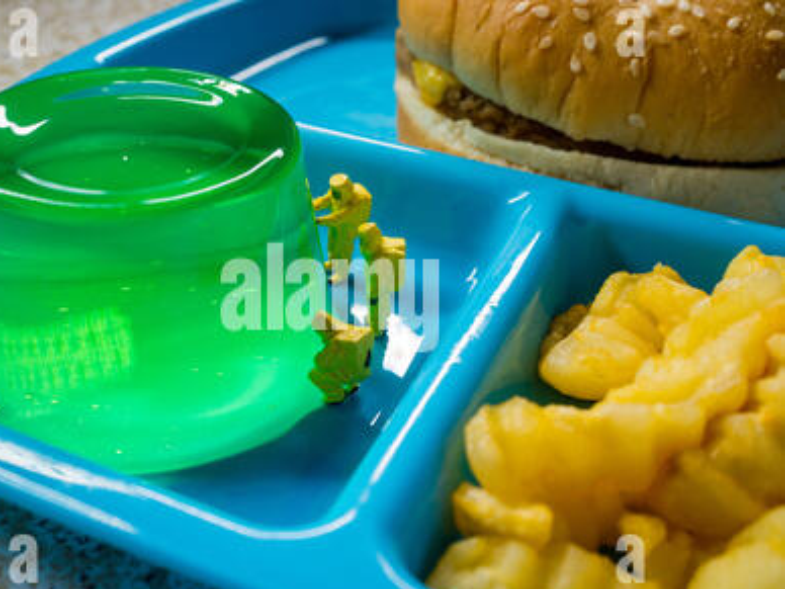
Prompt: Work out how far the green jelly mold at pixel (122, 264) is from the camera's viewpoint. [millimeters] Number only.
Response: 268

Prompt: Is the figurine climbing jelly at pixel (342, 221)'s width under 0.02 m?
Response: Yes

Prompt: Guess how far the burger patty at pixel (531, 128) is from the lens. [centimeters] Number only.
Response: 33.2

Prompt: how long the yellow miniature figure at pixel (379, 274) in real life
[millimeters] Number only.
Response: 20

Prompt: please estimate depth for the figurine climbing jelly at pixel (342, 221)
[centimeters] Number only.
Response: 30.1

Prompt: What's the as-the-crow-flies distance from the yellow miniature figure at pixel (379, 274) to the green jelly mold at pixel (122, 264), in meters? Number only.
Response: 0.056

